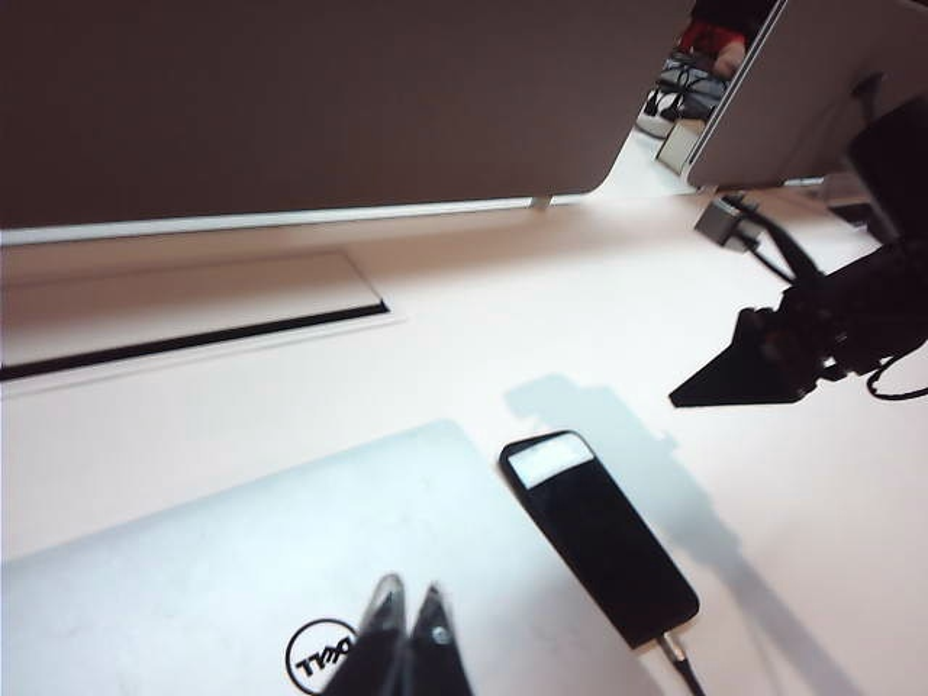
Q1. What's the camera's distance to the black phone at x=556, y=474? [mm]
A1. Depth: 494 millimetres.

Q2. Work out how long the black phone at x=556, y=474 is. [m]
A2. It's about 0.162 metres long.

